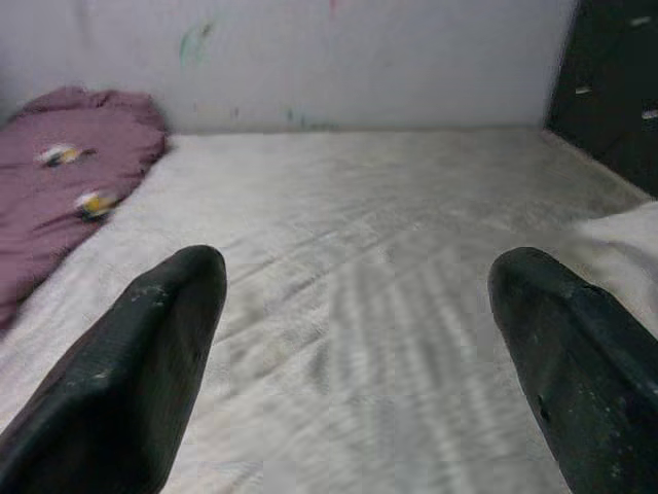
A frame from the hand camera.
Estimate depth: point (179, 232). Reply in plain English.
Looks like 86.0 cm.
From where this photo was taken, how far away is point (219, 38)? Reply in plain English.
Approximately 124.4 cm.
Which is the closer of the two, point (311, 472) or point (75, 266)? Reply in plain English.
Point (311, 472) sits closer.
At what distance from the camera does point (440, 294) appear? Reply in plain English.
68.7 cm or so.
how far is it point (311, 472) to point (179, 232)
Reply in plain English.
roughly 57.2 cm
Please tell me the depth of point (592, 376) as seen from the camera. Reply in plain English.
About 6.5 cm.
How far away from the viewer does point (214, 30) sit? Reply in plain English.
Close to 123.2 cm.
